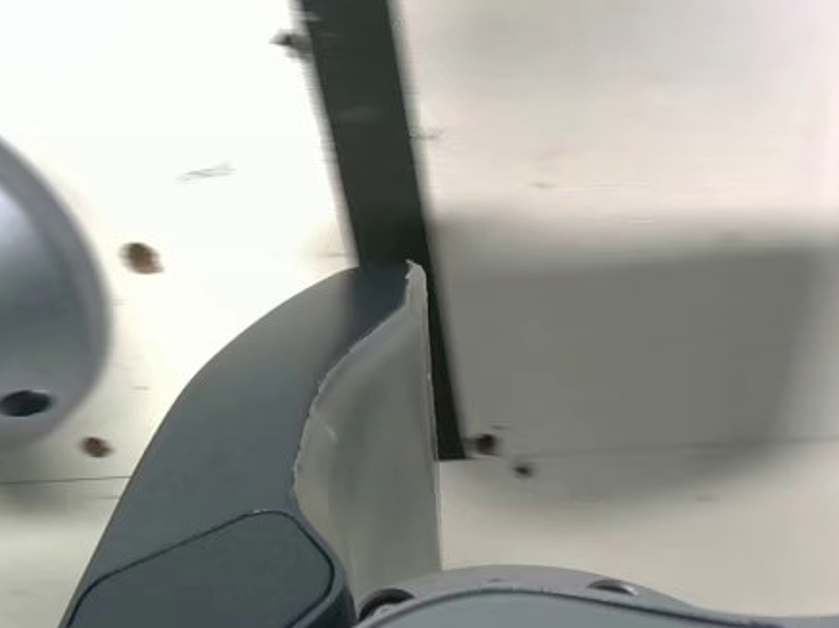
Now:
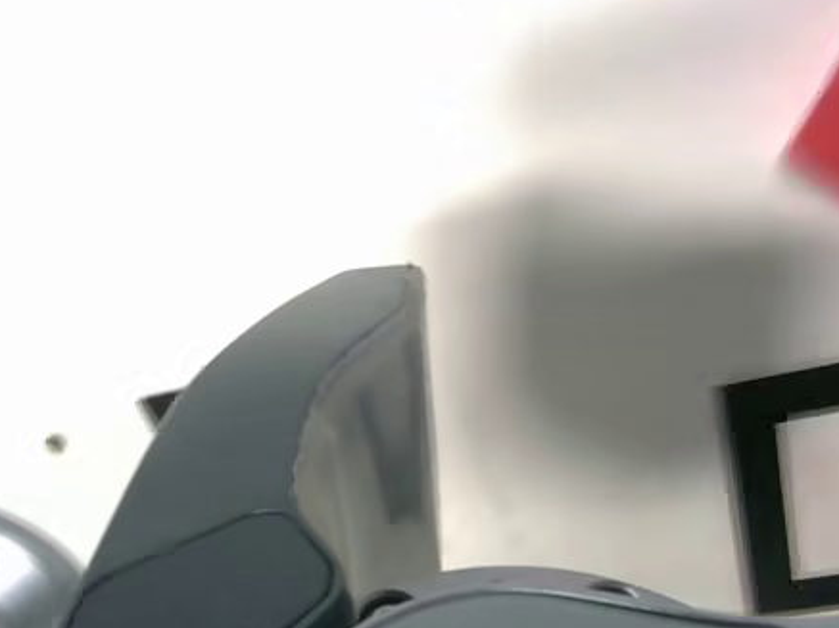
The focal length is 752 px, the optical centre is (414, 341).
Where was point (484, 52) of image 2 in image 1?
out of view
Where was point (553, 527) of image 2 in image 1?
out of view
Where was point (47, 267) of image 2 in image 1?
out of view
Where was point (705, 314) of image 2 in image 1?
out of view
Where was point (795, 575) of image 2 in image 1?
out of view
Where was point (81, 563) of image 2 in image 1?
[89, 229]
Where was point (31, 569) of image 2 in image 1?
[5, 216]
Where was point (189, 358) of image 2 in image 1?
out of view
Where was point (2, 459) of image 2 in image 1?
out of view
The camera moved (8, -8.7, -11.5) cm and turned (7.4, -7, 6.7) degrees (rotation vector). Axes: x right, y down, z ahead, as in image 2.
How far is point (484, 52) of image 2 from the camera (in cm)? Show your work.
Same point in image 1: out of view, so can't triangulate
Depth by eye: about 19.8 cm
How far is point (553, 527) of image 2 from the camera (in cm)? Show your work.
Same point in image 1: out of view, so can't triangulate
Depth by eye: about 27.0 cm
